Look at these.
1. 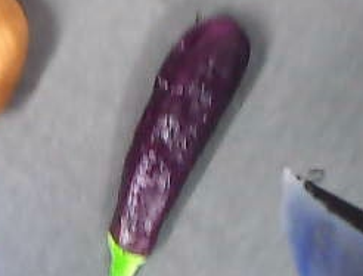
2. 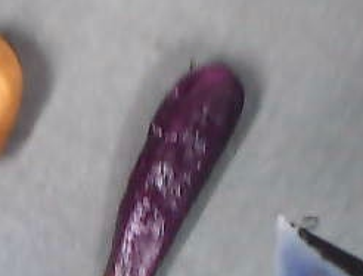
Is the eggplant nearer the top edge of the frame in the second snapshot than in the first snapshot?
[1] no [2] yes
1
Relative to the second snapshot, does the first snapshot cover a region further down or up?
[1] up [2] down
2
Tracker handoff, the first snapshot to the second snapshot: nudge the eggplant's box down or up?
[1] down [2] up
1
